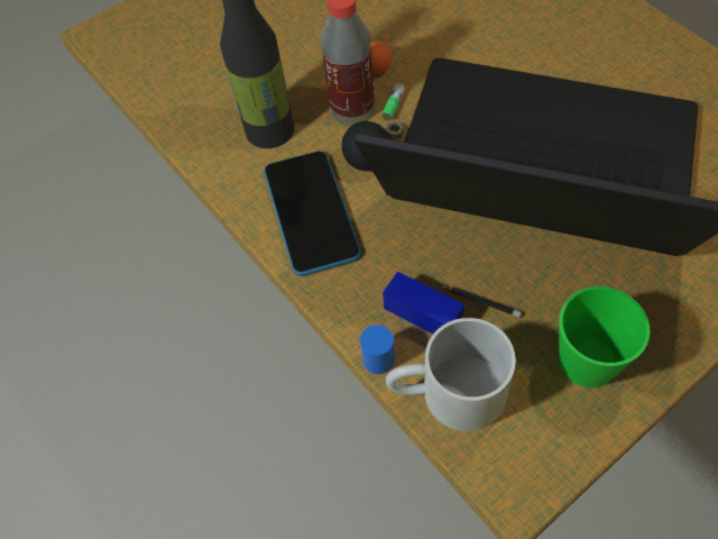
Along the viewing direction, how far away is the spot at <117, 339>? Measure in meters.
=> Somewhere near 1.501 m.
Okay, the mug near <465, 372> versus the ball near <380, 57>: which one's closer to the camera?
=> That would be the mug.
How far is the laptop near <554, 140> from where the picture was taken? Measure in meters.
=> Roughly 0.879 m.
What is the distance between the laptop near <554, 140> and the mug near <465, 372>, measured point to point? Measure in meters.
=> Around 0.309 m, point to point.
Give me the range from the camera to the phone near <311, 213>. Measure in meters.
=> Looks like 0.853 m.
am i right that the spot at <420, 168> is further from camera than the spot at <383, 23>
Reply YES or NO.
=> NO
